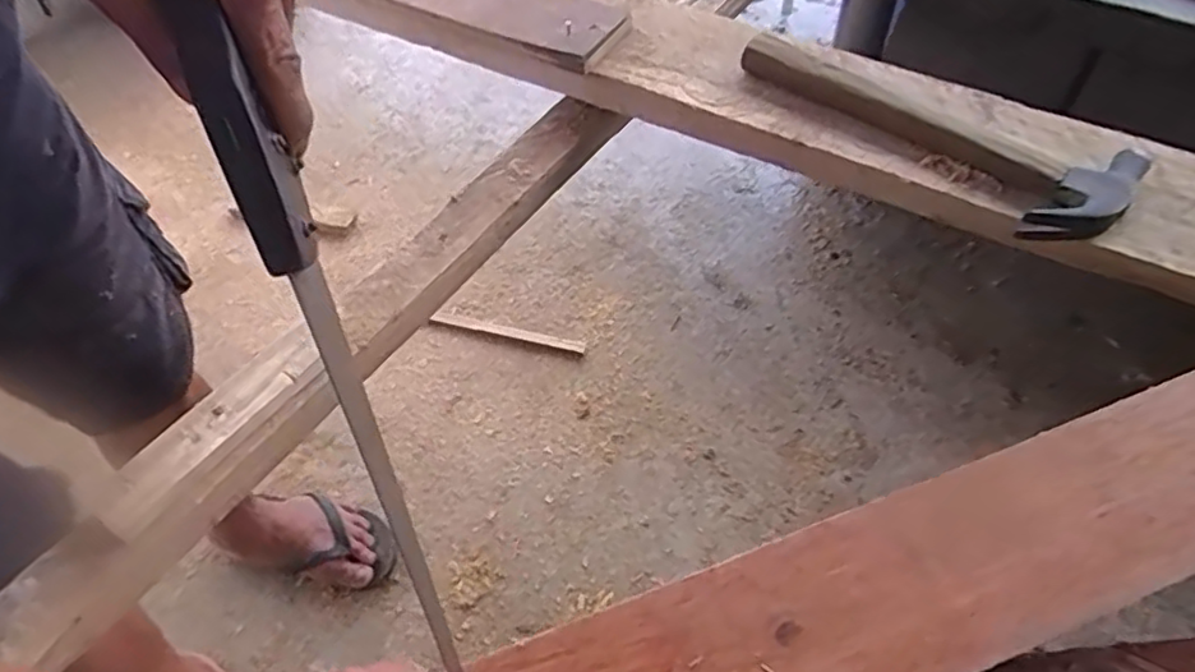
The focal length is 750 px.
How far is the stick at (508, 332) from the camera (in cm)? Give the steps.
Edge pixels: (432, 316), (586, 349)
True size parallel to the image plane ≈ 26.1 cm
Size in the image = √((586 - 432)² + (349 - 316)²) = 157 px
Depth = focal length · true size / size in the image = 750 · 26.1 / 157 = 124.7 cm
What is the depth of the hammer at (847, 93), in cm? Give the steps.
Edge pixels: (741, 67), (1137, 190)
True size parallel to the image plane ≈ 36.1 cm
Size in the image = √((1137 - 741)² + (190 - 67)²) = 415 px
Depth = focal length · true size / size in the image = 750 · 36.1 / 415 = 65.2 cm
